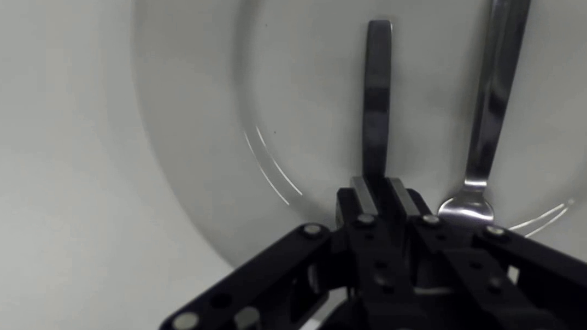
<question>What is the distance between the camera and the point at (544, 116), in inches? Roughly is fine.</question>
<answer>Close to 7 inches.</answer>
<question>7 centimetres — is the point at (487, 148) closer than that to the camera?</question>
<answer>Nope</answer>
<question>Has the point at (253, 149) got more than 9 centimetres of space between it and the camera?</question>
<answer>Yep</answer>
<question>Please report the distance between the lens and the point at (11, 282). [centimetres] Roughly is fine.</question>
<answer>The depth is 23 centimetres.</answer>
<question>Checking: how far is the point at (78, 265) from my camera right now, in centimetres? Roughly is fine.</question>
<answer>I'd estimate 22 centimetres.</answer>
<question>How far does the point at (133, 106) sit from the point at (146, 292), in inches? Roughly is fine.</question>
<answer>Somewhere around 4 inches.</answer>
